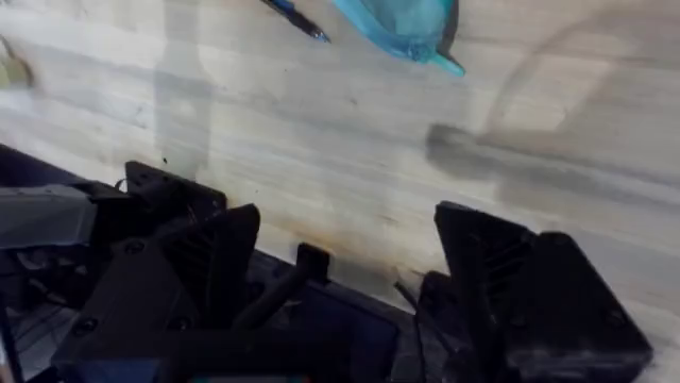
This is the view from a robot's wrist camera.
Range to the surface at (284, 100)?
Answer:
about 45.7cm
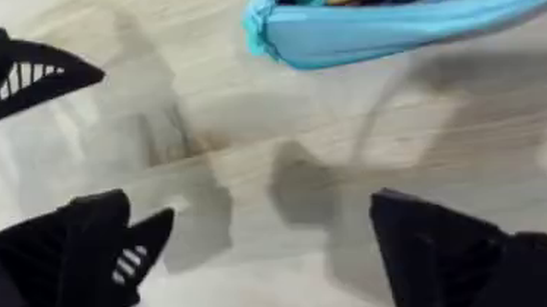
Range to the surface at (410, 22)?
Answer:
about 29.2cm
